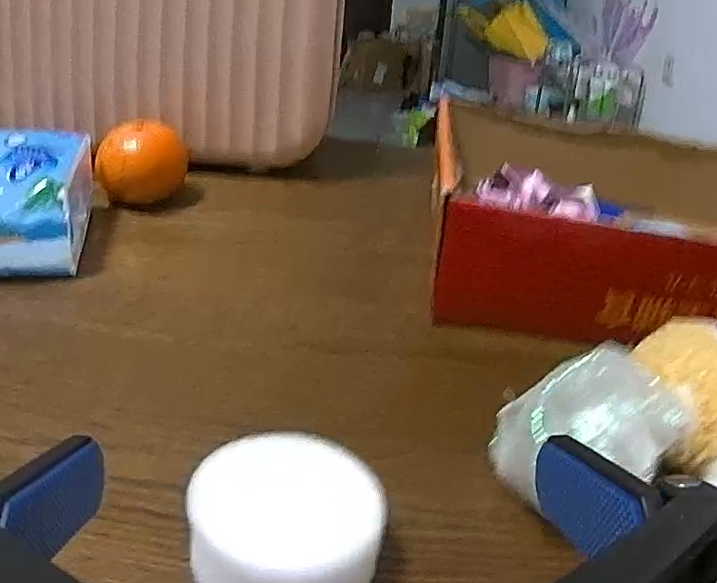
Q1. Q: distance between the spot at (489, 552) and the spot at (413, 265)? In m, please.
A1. About 0.219 meters, straight-line.

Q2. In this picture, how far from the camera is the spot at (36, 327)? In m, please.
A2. Close to 0.313 meters.

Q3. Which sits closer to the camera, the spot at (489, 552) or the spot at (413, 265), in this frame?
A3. That's the spot at (489, 552).

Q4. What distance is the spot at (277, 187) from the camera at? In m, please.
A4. Roughly 0.508 meters from the viewpoint.

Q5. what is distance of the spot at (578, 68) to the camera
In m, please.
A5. It's roughly 1.946 meters from the lens.

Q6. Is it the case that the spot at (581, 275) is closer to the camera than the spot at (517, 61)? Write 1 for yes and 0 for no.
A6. 1

